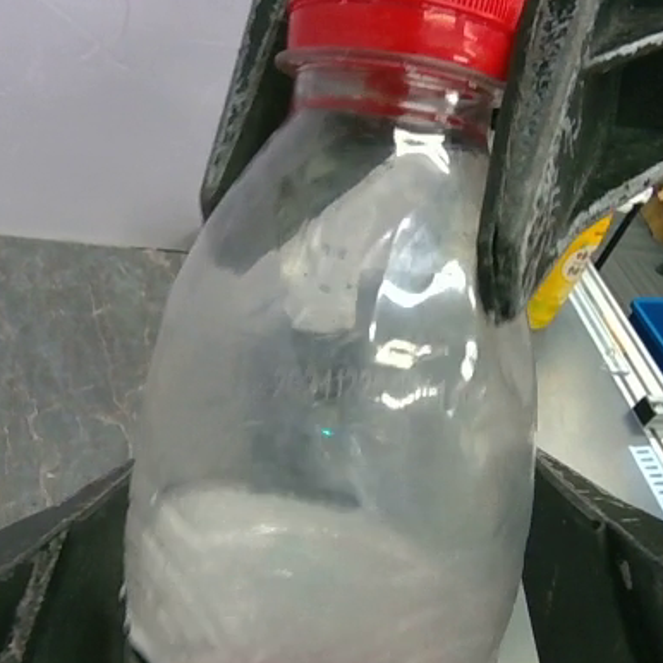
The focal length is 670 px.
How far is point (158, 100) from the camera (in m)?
0.701
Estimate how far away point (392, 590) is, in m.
0.084
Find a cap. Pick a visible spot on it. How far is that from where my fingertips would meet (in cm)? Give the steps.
Where the fingertips would meet: at (337, 455), depth: about 14.9 cm
Cap: at (450, 9), depth: about 8.0 cm
Forward = object depth - fingertip depth = 8.0 - 14.9 = -6.9 cm
Right of the fingertips: about 1.4 cm
Down from the fingertips: about -6.2 cm
Straight-line distance = sqrt(forward^2 + right^2 + down^2) = sqrt((-6.9)^2 + 1.4^2 + (-6.2)^2) = 9.4 cm
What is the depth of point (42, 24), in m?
0.623
